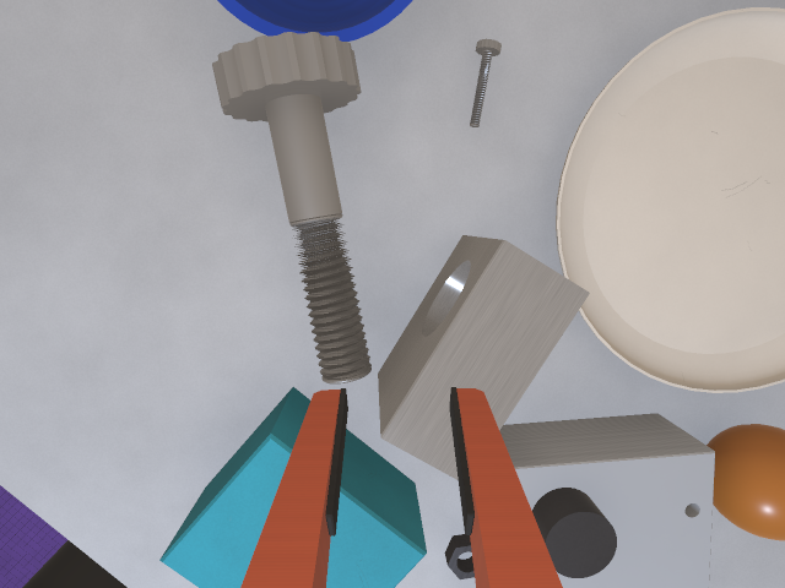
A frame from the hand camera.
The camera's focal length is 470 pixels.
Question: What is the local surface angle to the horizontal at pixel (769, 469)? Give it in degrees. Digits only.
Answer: 50

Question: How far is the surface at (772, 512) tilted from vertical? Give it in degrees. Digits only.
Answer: 54

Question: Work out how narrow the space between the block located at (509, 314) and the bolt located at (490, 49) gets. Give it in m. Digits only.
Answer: 0.043

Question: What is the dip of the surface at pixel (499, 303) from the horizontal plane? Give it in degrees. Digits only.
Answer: 0

